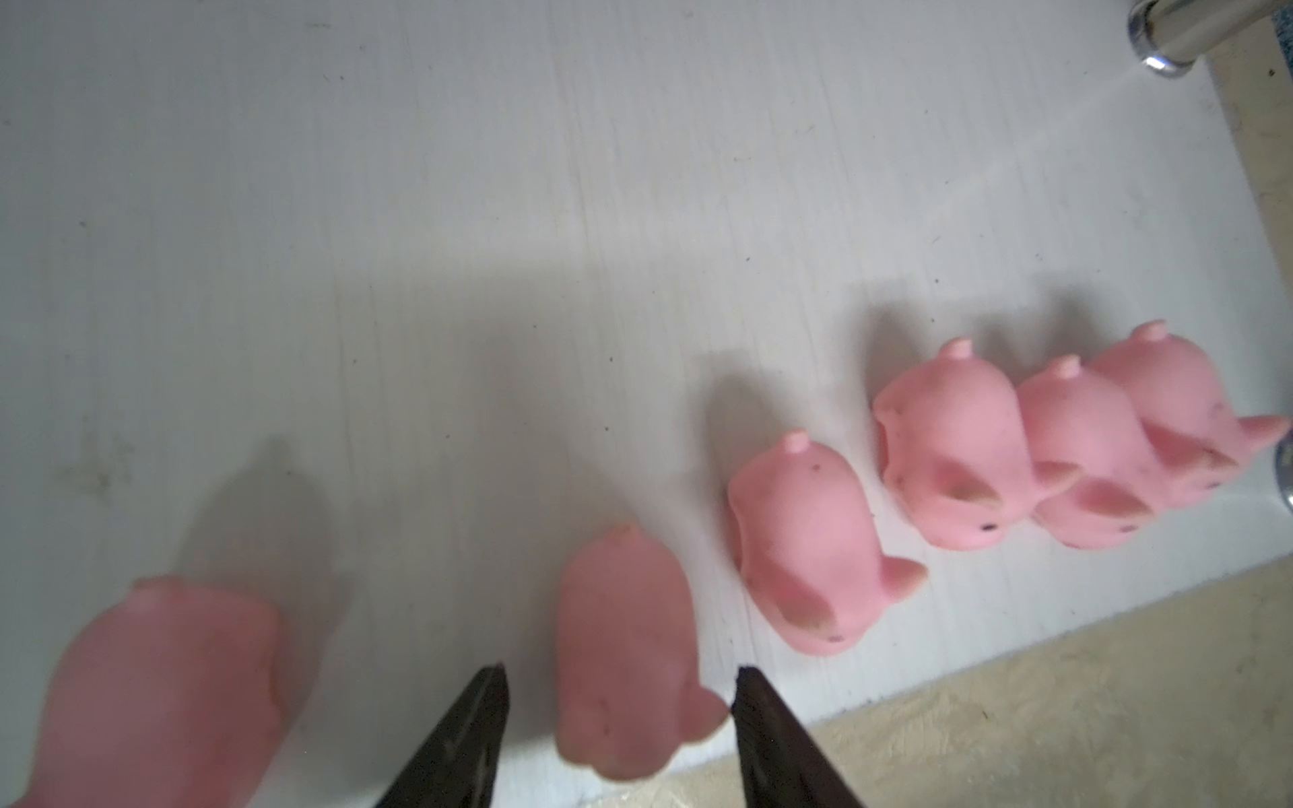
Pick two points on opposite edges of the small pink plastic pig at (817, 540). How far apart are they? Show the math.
Actual span ~ 3.2 cm
Opposite edges: (749, 591), (867, 504)
Apparent span = sqrt((867 - 749)**2 + (591 - 504)**2) = 147 px
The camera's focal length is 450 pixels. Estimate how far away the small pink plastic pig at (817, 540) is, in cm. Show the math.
Depth = focal length * actual span / apparent span = 450 * 3.2 / 147 = 9.8 cm
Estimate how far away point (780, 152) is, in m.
0.136
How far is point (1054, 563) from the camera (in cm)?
13.4
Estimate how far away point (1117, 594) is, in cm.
13.6
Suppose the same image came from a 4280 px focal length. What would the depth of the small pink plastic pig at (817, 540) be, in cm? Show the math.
Depth = focal length * actual span / apparent span = 4280 * 3.2 / 147 = 93.2 cm
